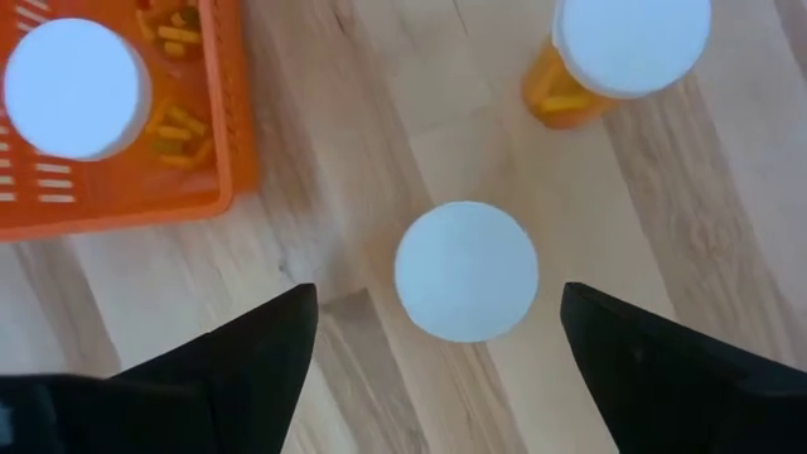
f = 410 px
Tell me whether the orange basket located at (139,188) needs to go down or up in the image to reach the round white cap located at (467,260). Answer: down
Does the orange basket located at (139,188) have to move farther from or closer to the camera to get to the round white cap located at (467,260)? Answer: closer
Horizontal direction for moving the round white cap located at (467,260) to the orange basket located at (139,188)? (left/right) Answer: left
